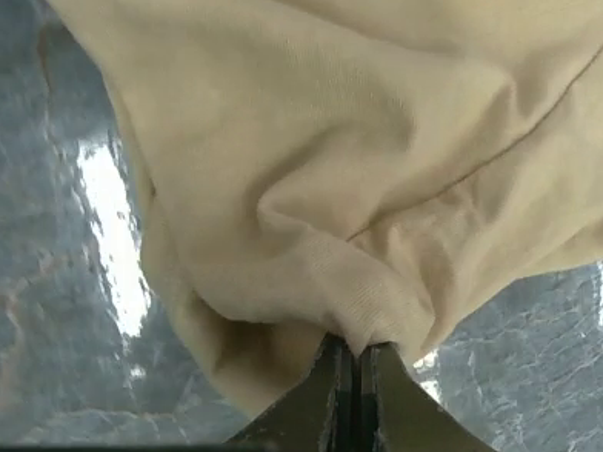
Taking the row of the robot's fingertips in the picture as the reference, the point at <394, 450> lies below it.
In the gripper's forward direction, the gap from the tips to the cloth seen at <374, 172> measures 4.4 centimeters.
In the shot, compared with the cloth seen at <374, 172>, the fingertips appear lower.
